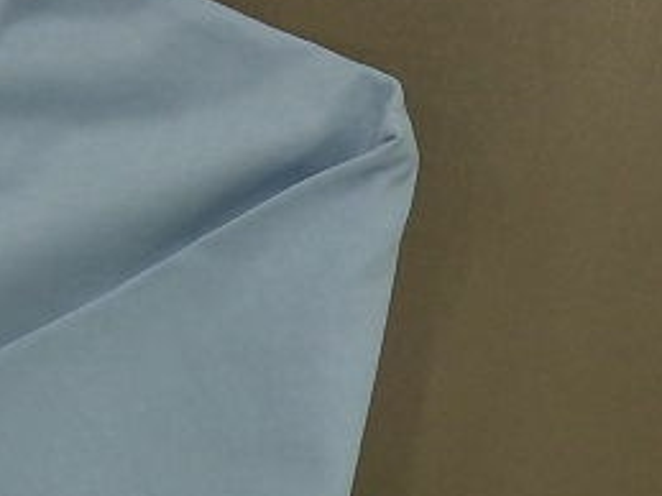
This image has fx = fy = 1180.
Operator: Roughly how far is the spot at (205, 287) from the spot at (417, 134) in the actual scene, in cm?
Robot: My estimate is 7.8 cm.
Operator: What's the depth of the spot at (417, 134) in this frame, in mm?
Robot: 358 mm, roughly.
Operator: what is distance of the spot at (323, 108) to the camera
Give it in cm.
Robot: I'd estimate 35.5 cm.
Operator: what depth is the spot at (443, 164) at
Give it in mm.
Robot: I'd estimate 356 mm.
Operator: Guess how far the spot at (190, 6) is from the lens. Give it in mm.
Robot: It's 363 mm away.
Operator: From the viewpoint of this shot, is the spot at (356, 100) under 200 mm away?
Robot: No.
